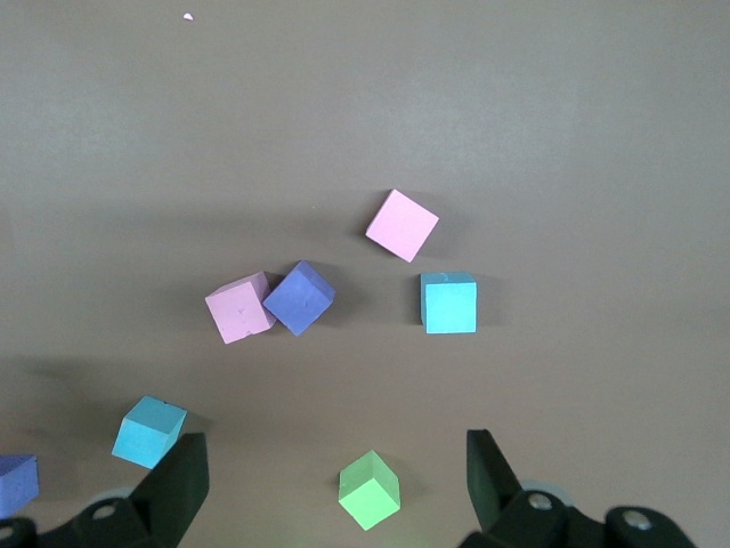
would 0.7 m of forward travel leave the gripper short of the pink cube located at (402, 225)
(yes/no)
=> No
Need to align with the light blue cube located at (447, 291): what's my horizontal and vertical correction?
=> 0.106 m to the right, then 0.001 m up
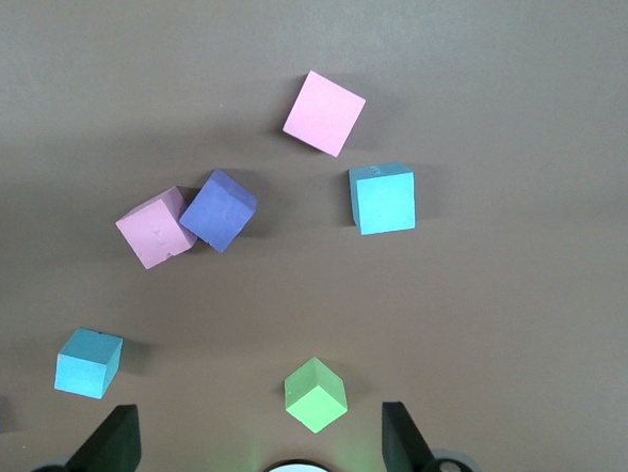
would 0.5 m of forward travel leave the gripper short of the green cube located at (314, 390)
(yes/no)
=> No
